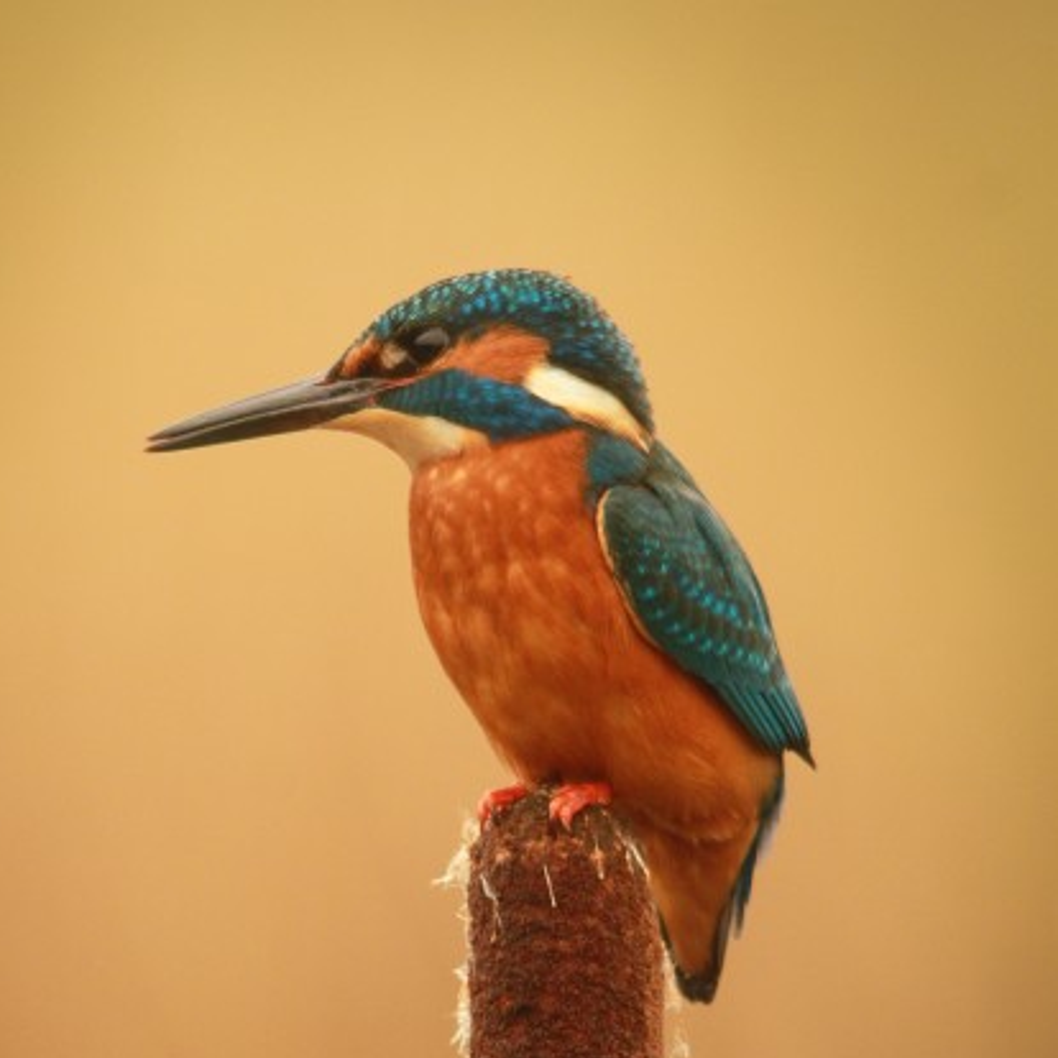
Give me the depth of the kingfisher. Use centimeters.
Answer:
Approximately 52.0 centimeters.
How wide should I open the fingers to get around the kingfisher in centimeters?
Answer:
Approximately 5.1 centimeters.
